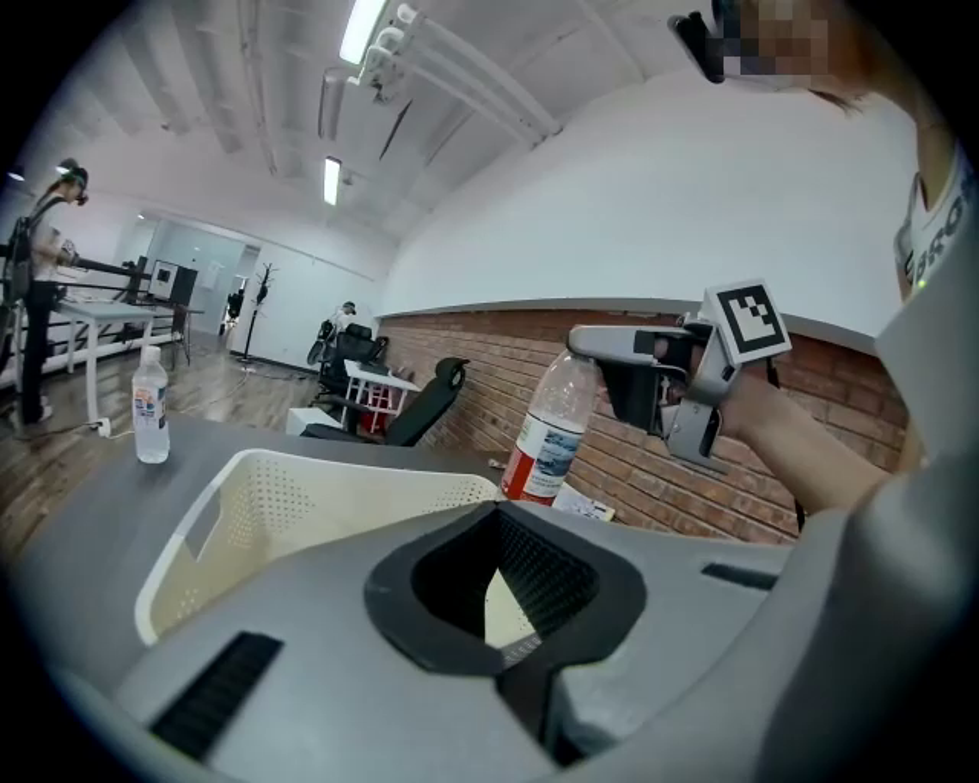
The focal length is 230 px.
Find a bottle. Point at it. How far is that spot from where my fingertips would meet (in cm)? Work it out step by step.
Where the fingertips would meet: pixel (507, 495), depth ≈ 11.0 cm
Bottle: pixel (562, 404), depth ≈ 21.5 cm
Forward = object depth - fingertip depth = 21.5 - 11.0 = 10.5 cm
Right of the fingertips ≈ 5.9 cm
Down from the fingertips ≈ -3.9 cm
Distance = sqrt(forward^2 + right^2 + down^2) = sqrt(10.5^2 + 5.9^2 + (-3.9)^2) = 12.7 cm
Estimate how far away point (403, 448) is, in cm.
71.8
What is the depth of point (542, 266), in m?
0.95
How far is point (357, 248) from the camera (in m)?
3.73
